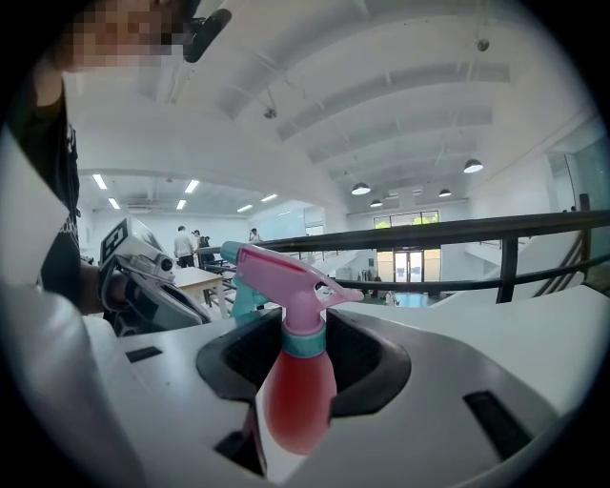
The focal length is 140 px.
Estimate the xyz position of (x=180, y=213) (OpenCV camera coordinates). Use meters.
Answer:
(-5.472, -1.268, 5.064)

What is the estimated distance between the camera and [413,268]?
18.944 ft

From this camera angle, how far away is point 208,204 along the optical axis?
5645 mm

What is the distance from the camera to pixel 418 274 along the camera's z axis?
18.389 feet

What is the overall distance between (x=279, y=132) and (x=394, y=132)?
3.078 metres

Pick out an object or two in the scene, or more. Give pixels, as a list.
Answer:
- spray bottle (293,401)

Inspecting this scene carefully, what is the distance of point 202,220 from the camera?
5806 mm

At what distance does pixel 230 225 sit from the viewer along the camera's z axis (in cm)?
653.8

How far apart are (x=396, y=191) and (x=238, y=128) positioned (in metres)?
5.848

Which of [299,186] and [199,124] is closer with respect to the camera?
[199,124]

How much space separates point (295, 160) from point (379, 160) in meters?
2.914

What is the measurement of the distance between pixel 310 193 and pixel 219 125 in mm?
3128

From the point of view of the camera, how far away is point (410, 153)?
3660 millimetres

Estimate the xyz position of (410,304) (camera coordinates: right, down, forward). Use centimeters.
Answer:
(434.8, 260.5, 492.9)

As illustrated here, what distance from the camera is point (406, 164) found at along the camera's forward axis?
419.7 centimetres

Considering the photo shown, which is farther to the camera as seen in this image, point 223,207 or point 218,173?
point 223,207

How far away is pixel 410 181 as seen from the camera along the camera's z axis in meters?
4.956
